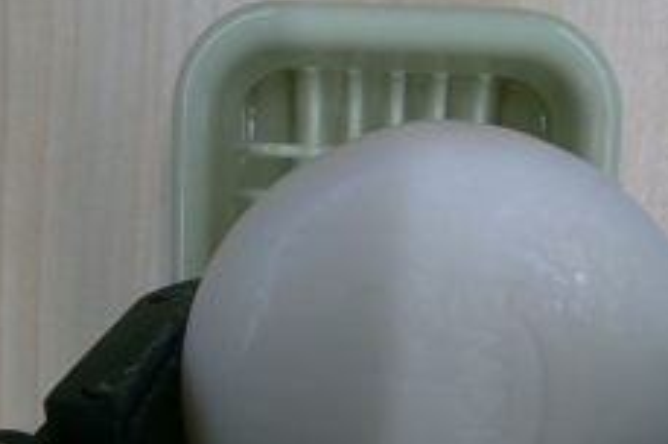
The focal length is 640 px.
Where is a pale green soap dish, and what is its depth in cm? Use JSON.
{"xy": [307, 74], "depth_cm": 13.0}
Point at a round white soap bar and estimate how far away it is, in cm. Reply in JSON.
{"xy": [447, 363], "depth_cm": 6.7}
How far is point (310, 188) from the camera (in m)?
0.070
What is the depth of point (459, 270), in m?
0.066
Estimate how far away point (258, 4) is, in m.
0.120
